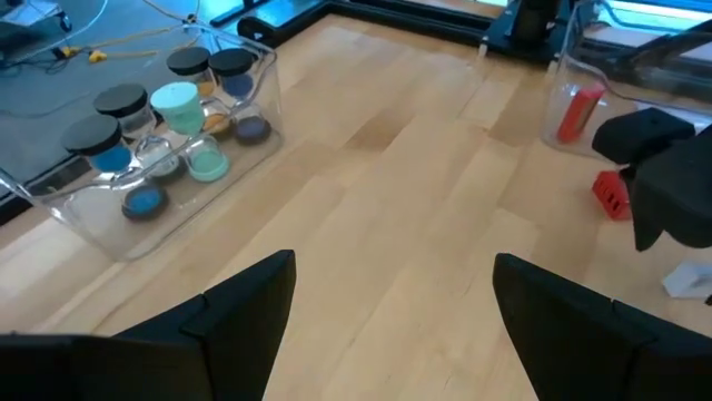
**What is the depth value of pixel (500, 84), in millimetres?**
514 millimetres

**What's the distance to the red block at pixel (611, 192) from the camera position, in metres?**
0.350 metres

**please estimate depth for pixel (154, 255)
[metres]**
0.345 metres

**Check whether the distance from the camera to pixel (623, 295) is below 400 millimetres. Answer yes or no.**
yes

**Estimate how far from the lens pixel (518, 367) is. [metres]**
0.268 metres

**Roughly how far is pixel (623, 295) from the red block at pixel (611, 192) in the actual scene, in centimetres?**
10.4 centimetres

